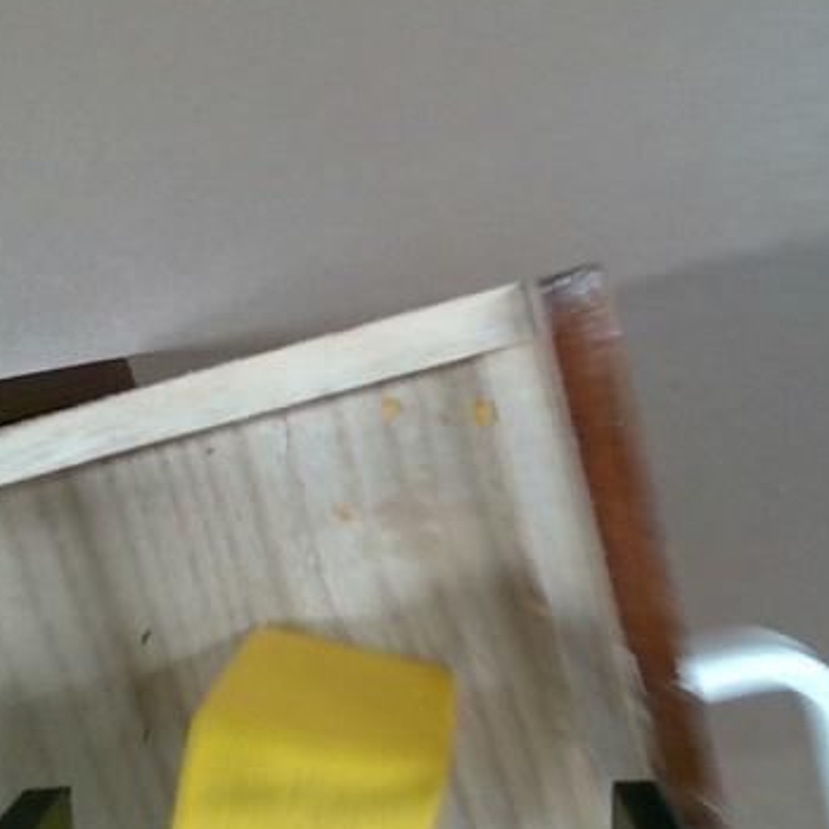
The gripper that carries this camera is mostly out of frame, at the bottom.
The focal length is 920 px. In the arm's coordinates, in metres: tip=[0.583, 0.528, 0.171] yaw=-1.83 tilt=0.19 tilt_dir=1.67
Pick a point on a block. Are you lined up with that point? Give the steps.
Block: at (311, 806)
Going straight down, the gripper lands at: (345, 801)
Gap right in the picture ≈ -0.002 m
Gap up in the picture ≈ 0.008 m
Picture right, in the arm's axes = (cos(yaw), sin(yaw)) = (cos(-1.83), sin(-1.83)) = (-0.256, -0.967)
Picture up, in the arm's axes = (-sin(yaw), cos(yaw)) = (0.967, -0.256)
Move = gap right × picture right + gap up × picture up = -0.002 × (-0.256, -0.967) + 0.008 × (0.967, -0.256) = (0.008, 0.000) m
Target = tip + move = (0.583, 0.528) + (0.008, 0.000) = (0.591, 0.528) m
Length of the move = √(0.008² + 0.000²) = 0.008 m
Lined up (within 0.02 m)? 0.008 < 0.02, so yes
